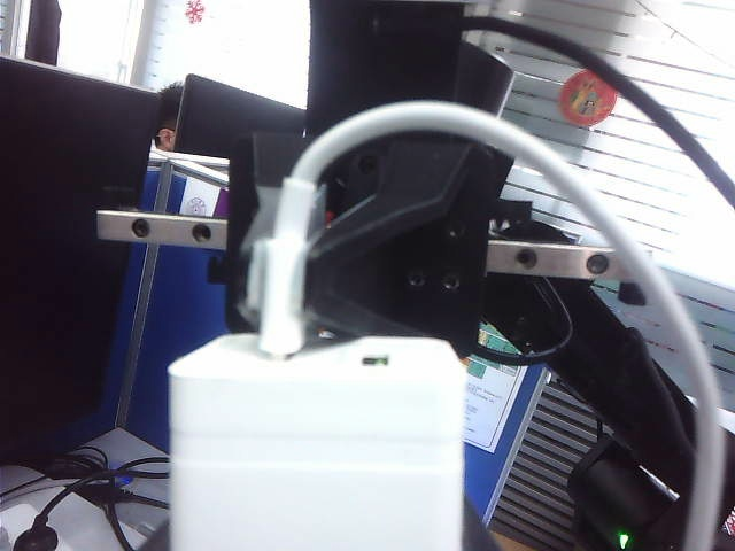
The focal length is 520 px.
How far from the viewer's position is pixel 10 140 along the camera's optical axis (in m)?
0.38

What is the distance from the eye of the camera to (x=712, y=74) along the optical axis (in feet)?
5.16

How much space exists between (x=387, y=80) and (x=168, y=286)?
71.6cm

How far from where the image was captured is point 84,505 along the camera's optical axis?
0.67 metres

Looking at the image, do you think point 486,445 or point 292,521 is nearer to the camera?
point 292,521

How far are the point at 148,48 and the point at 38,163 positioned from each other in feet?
6.96

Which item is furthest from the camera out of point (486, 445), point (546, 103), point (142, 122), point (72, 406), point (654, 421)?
point (546, 103)

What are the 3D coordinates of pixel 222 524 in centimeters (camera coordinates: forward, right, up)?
(9.3, -2.8, -4.4)

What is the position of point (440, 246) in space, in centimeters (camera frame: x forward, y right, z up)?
(15.5, 1.9, 0.9)

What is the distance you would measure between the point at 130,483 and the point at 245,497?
2.620 ft

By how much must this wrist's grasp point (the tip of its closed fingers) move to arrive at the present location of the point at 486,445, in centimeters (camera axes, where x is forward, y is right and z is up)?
(57.5, 14.9, -17.9)

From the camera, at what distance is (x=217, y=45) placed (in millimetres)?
2091

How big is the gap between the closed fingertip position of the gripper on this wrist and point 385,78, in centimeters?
12.6

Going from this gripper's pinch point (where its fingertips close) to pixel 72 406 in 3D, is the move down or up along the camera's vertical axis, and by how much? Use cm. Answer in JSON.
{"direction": "down", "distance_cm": 9.7}

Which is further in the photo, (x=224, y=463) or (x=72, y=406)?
(x=72, y=406)

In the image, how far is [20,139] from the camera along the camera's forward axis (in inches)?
15.16

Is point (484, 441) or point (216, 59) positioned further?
point (216, 59)

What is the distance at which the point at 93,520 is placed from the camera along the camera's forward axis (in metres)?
0.66

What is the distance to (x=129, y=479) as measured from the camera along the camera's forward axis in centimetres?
77.3

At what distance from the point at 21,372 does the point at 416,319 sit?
1.505 feet

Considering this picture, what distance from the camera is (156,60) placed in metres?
2.19

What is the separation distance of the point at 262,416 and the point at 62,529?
0.70 meters

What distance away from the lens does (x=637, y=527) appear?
0.34 metres

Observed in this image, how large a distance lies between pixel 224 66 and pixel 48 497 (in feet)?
5.98

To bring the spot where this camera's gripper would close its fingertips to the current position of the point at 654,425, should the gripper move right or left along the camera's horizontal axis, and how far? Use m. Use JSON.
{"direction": "right", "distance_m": 0.181}

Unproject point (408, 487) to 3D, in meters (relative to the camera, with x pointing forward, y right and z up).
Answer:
(0.091, 0.005, -0.037)

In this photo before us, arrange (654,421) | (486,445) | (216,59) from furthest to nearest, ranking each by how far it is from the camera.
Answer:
(216,59) → (486,445) → (654,421)
